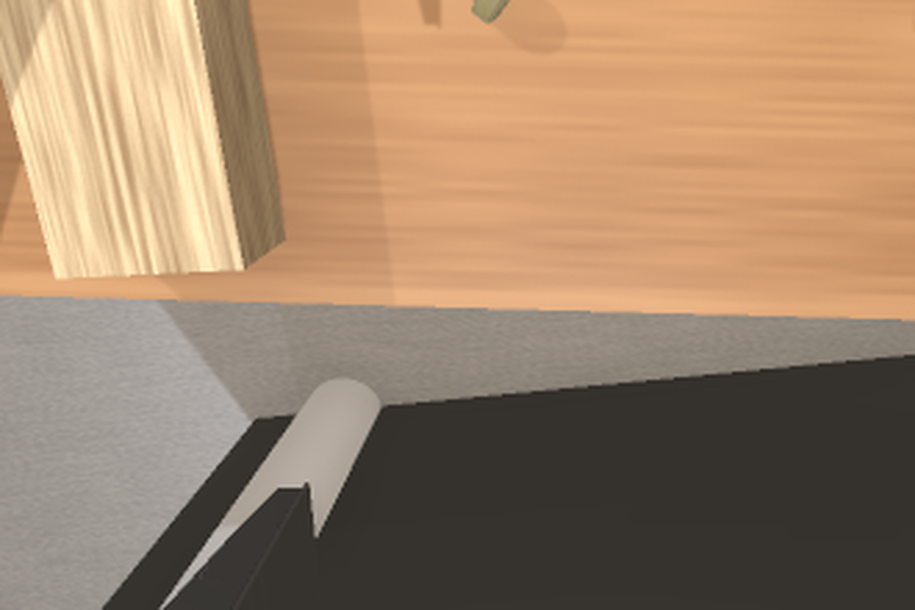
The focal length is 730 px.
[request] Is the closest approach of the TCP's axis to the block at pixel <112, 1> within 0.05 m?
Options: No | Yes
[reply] No
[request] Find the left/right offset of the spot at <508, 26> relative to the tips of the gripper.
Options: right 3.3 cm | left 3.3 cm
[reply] left 3.3 cm
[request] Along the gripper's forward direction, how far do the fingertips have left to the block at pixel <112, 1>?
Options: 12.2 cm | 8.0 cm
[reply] 8.0 cm
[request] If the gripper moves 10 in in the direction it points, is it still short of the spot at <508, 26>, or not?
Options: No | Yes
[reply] No
